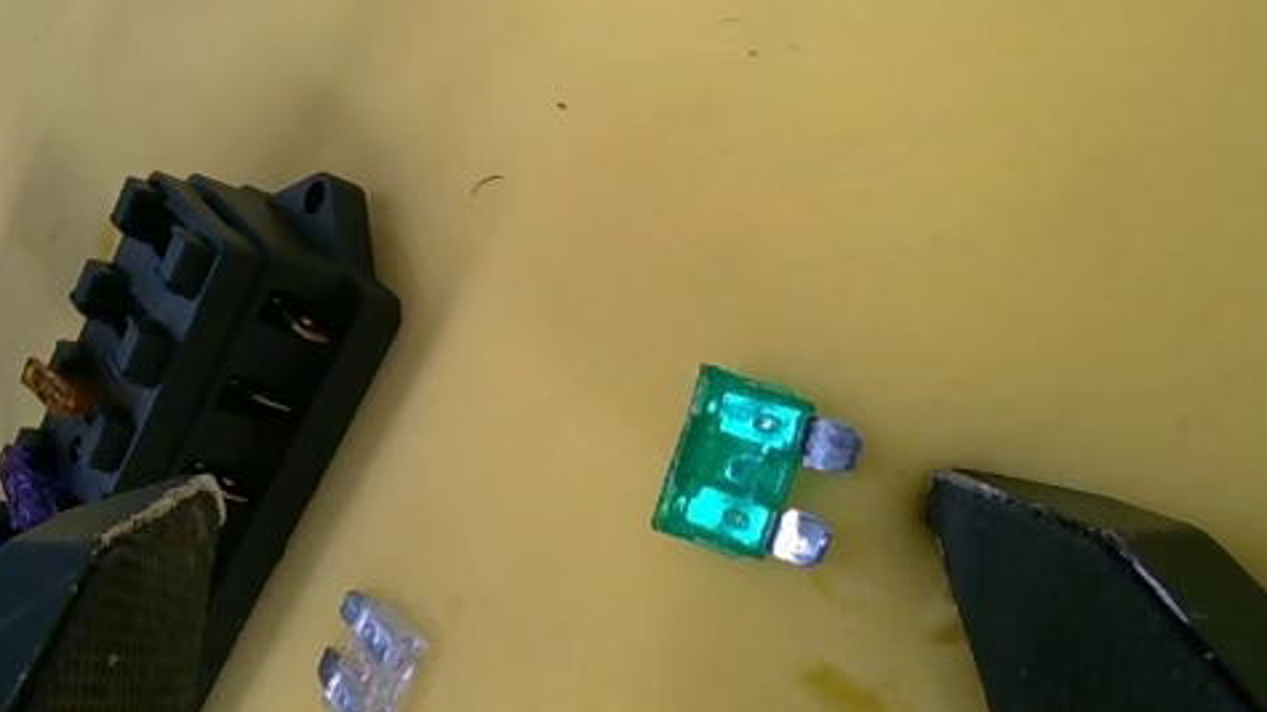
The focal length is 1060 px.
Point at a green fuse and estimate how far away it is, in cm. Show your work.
Pixel: (745, 441)
Opposite edges: (732, 552), (786, 393)
Apparent size = √((786 - 732)² + (552 - 393)²) = 168 px
Physical size ≈ 1.6 cm
Distance = focal length · physical size / apparent size = 1060 · 1.6 / 168 = 10.1 cm
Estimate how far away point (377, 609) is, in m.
0.147
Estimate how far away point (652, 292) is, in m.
0.122
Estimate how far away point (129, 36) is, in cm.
26.3
